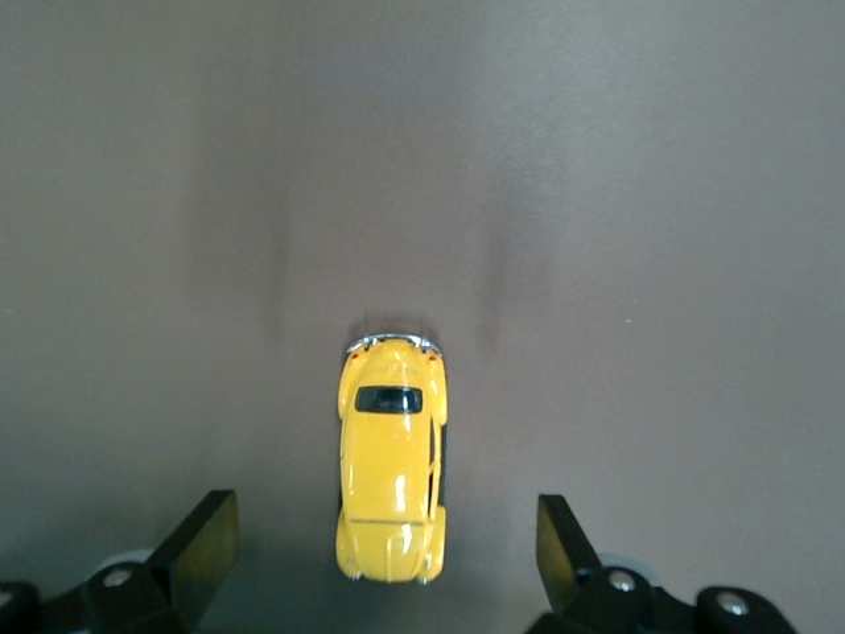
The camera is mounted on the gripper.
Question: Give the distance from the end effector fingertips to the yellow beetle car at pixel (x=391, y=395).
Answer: Distance is 4.6 centimetres.

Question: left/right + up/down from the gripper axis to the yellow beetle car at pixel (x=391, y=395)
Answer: It's 0.2 centimetres to the left and 2.6 centimetres up in the gripper's frame.

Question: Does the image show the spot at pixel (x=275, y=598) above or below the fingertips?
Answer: In the image, the spot at pixel (x=275, y=598) is below the fingertips.

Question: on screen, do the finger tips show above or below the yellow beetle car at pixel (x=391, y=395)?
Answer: The finger tips appear below the yellow beetle car at pixel (x=391, y=395) in the photo.

